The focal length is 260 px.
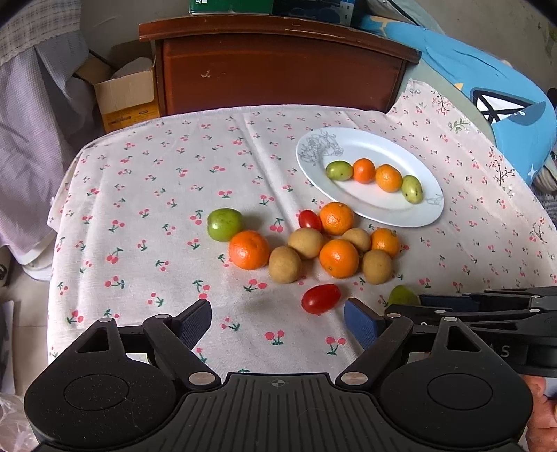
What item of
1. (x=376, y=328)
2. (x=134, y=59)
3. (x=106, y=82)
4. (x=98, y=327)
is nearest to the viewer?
(x=98, y=327)

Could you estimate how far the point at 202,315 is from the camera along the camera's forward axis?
0.124 m

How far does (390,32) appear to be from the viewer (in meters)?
0.408

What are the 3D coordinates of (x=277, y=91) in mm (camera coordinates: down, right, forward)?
(-252, -3, 388)

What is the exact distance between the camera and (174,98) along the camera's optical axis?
13.32 inches

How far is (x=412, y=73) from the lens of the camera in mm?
403

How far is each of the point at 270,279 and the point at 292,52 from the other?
35.4 centimetres

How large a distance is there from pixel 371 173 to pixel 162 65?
0.336 meters

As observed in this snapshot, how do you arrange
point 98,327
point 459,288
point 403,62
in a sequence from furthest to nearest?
1. point 403,62
2. point 459,288
3. point 98,327

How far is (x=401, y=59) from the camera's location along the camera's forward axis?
382 mm

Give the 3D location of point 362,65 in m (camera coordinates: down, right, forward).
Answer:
(-0.321, 0.154, 0.380)

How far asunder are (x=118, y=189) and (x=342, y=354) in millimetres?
280

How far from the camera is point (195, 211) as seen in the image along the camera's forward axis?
246 mm

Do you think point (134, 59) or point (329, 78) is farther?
point (134, 59)

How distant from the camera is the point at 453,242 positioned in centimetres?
26.3

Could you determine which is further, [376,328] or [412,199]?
[412,199]

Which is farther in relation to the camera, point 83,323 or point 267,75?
point 267,75

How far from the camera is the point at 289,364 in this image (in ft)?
0.547

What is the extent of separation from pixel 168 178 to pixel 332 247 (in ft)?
0.650

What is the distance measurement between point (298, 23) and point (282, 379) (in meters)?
0.419

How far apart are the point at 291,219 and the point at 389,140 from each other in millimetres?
284

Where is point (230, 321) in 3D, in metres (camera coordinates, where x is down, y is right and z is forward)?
(0.060, -0.036, 0.182)

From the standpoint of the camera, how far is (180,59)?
29.1 centimetres
